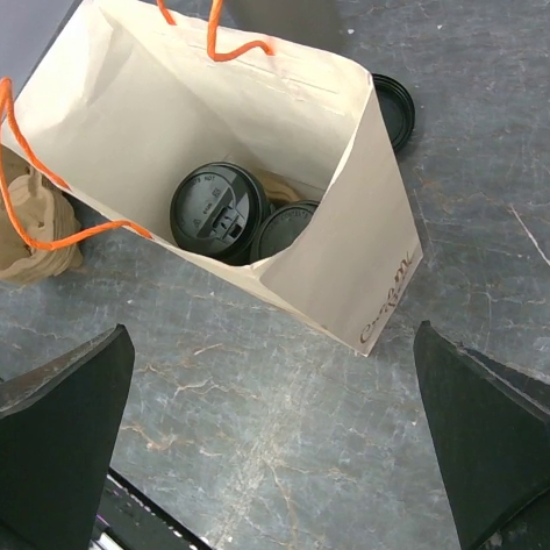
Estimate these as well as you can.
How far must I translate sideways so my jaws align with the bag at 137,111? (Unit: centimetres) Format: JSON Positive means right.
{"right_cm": -10.6}

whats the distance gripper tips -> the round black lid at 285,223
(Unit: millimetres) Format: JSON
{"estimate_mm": 255}

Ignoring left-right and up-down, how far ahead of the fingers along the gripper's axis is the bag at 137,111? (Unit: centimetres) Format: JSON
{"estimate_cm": 26.4}

